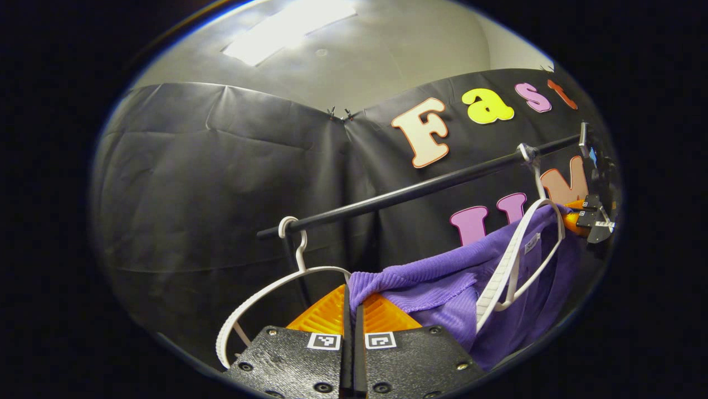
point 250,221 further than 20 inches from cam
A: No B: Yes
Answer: A
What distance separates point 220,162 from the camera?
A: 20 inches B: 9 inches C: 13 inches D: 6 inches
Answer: C
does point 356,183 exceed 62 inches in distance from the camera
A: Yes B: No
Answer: B
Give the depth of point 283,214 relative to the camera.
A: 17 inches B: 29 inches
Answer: A
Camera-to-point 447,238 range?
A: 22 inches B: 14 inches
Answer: A
